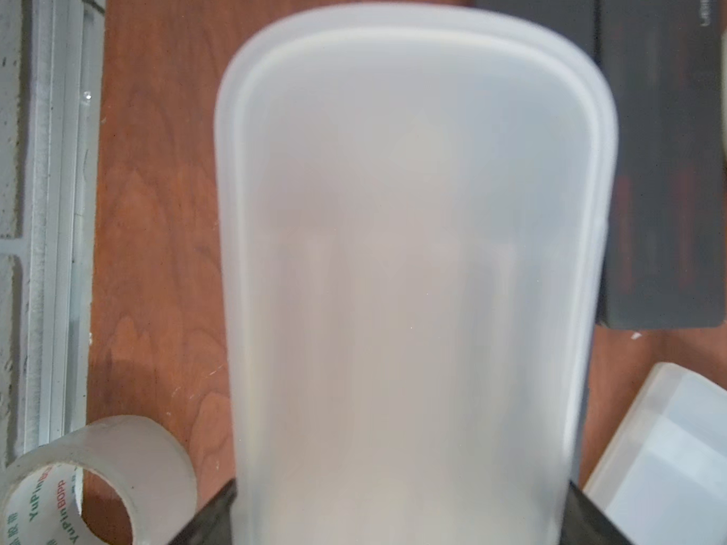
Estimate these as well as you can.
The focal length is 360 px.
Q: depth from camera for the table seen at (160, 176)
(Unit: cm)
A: ~26.1 cm
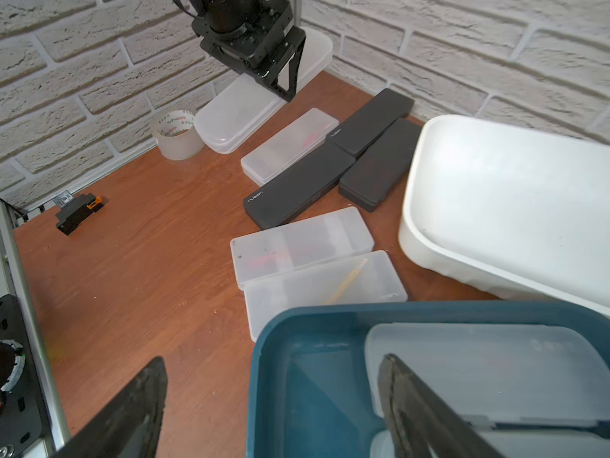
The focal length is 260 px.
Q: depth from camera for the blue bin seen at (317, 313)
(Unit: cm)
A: ~26.9 cm
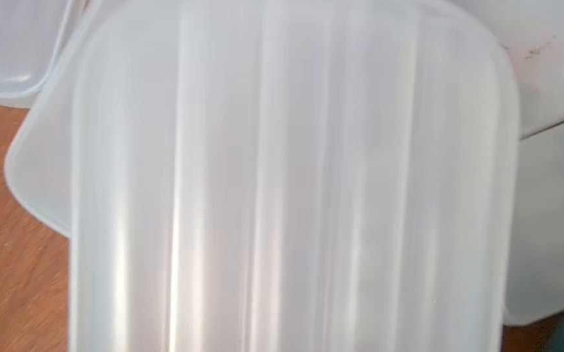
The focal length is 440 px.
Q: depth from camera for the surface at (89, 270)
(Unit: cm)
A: ~7.2 cm
